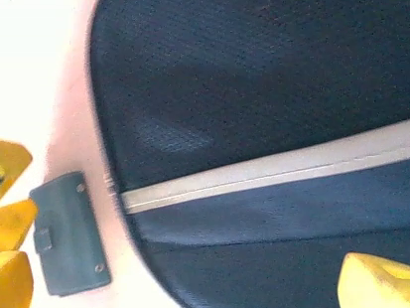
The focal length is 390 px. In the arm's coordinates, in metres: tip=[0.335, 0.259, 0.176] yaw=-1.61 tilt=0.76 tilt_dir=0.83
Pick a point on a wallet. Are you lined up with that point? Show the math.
Wallet: pixel (69, 235)
Spot straight below the gripper: (266, 232)
Gap right in the picture ~ -0.241 m
Gap up in the picture ~ -0.063 m
Picture right, in the arm's axes = (cos(yaw), sin(yaw)) = (cos(-1.61), sin(-1.61)) = (-0.039, -0.999)
Picture up, in the arm's axes = (-sin(yaw), cos(yaw)) = (0.999, -0.039)
Move = gap right * picture right + gap up * picture up = -0.241 * (-0.039, -0.999) + (-0.063) * (0.999, -0.039) = (-0.054, 0.243) m
Target = tip + move = (0.335, 0.259) + (-0.054, 0.243) = (0.281, 0.502) m
Length of the move = sqrt((-0.054)**2 + 0.243**2) = 0.249 m
Lined up (within 0.02 m)? 0.249 >= 0.02, so no
